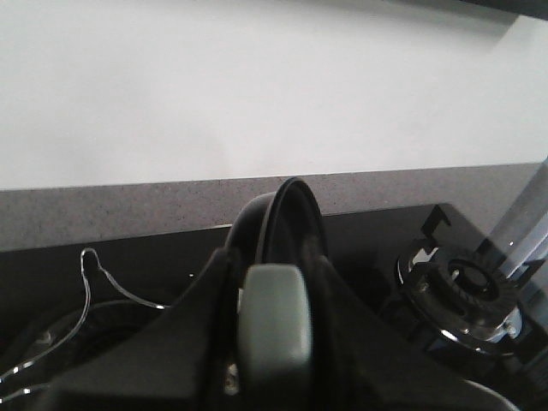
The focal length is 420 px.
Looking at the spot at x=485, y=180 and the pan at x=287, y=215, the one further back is the spot at x=485, y=180.
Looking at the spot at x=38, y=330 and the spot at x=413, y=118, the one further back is the spot at x=413, y=118.
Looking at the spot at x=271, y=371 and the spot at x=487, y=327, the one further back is the spot at x=487, y=327.
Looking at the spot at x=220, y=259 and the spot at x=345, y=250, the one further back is the spot at x=345, y=250.
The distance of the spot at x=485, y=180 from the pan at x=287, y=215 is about 81 cm.
